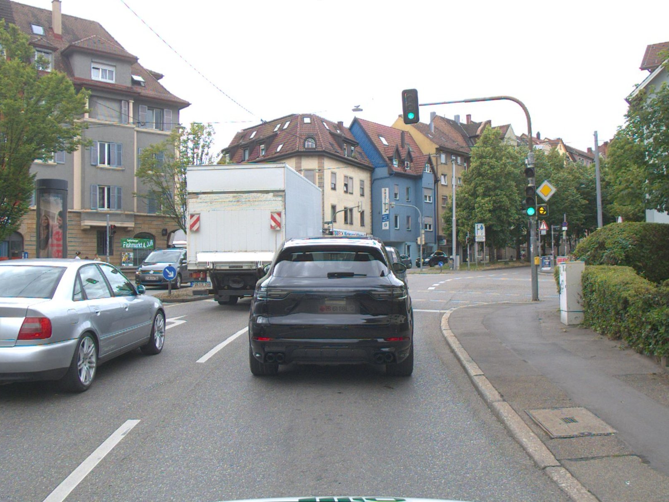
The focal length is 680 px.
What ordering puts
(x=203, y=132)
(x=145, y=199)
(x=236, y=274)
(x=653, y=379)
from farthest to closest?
(x=145, y=199) > (x=203, y=132) > (x=236, y=274) > (x=653, y=379)

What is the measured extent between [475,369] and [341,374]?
1713 millimetres

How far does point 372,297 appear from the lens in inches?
289

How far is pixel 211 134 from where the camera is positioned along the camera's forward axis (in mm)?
49671

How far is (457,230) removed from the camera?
66459 millimetres

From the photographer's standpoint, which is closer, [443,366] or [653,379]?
[653,379]

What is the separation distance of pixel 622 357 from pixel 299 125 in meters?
64.5

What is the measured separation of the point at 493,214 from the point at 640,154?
4755 cm

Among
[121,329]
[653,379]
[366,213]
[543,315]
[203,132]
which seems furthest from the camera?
[366,213]

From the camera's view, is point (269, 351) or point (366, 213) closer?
point (269, 351)

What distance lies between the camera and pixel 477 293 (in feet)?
78.1

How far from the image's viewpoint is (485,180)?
63354 mm

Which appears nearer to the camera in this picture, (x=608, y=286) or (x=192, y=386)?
(x=192, y=386)

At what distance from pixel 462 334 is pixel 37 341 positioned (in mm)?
7135

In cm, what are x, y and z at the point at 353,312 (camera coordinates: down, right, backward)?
(63, 20, -732)

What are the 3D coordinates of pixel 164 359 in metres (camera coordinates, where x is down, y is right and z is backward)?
(1.45, -2.39, -9.41)

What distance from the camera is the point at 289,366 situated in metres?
7.56

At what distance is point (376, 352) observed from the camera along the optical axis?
24.1ft

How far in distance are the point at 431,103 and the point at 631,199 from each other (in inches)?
291

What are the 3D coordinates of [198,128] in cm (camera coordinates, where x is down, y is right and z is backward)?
(-865, -1008, -4991)

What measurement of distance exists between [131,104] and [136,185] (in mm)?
6076

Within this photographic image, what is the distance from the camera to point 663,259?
1547 cm

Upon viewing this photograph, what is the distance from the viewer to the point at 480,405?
679cm
